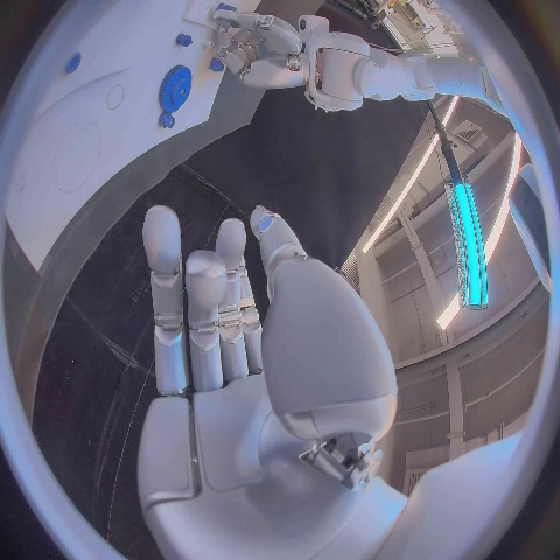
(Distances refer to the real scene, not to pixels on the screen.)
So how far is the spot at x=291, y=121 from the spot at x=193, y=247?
approximately 30.7 in
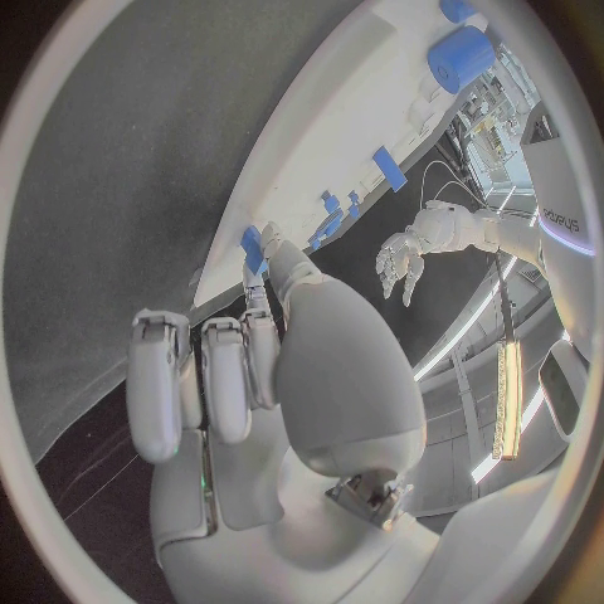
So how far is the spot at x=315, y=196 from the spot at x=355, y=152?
approximately 1.8 in
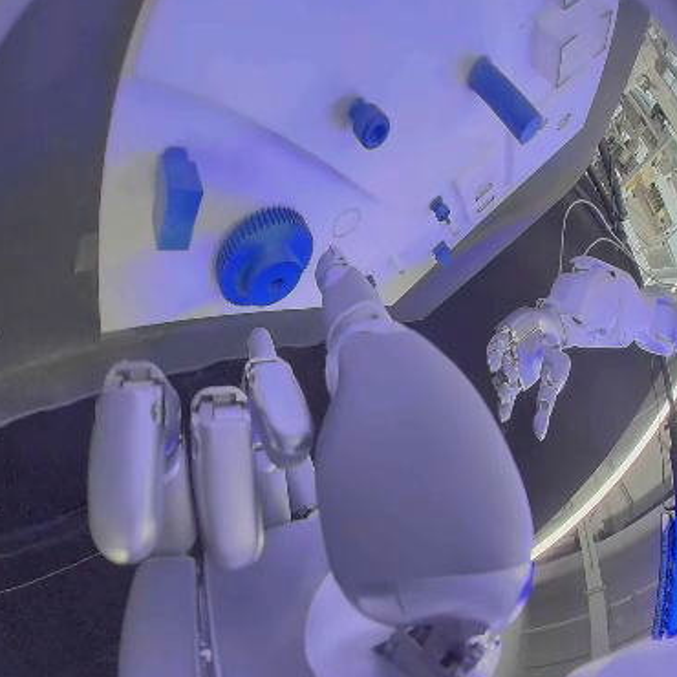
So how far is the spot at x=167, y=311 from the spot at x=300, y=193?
approximately 3.9 in
